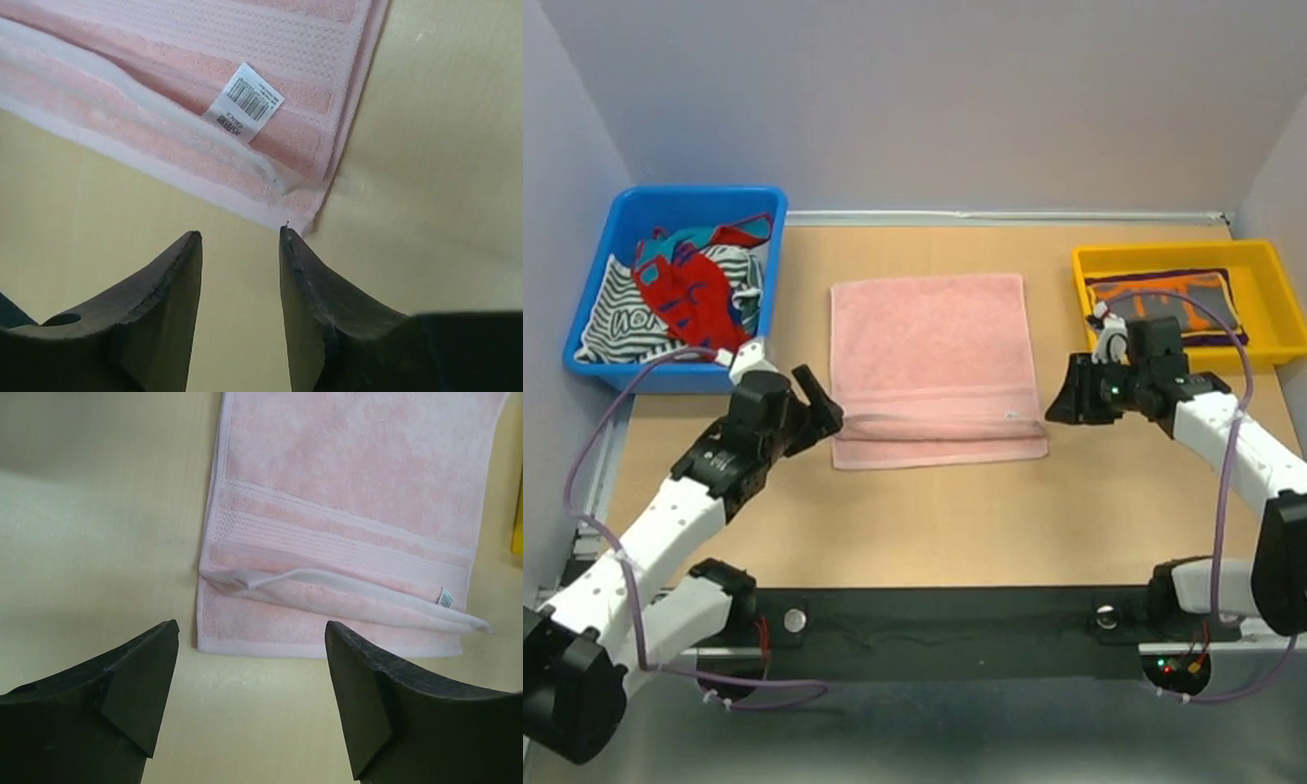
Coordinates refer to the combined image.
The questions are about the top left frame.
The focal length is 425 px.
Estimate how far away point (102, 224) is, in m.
0.312
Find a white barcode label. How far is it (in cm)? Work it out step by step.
Position in the image: (245, 104)
Edge pixels: (225, 131), (264, 80)
Size in pixels = √((264 − 225)² + (131 − 80)²) = 64 px
Actual size ≈ 3.6 cm
Depth = focal length × actual size ÷ size in pixels = 425 × 3.6 ÷ 64 = 23.9 cm
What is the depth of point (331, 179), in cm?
21.5
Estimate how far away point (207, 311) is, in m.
0.278
